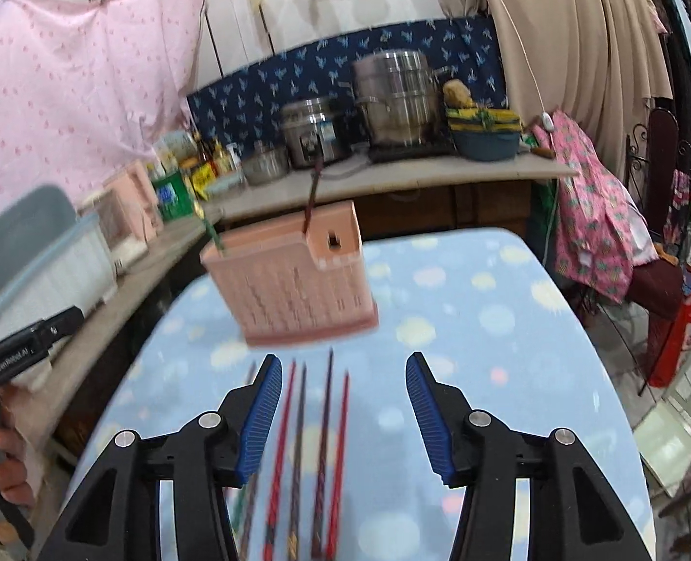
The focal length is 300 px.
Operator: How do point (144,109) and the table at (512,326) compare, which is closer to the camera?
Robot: table at (512,326)
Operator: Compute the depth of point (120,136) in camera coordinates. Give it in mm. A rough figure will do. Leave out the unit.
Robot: 783
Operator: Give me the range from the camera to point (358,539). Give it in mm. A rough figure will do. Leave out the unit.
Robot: 175
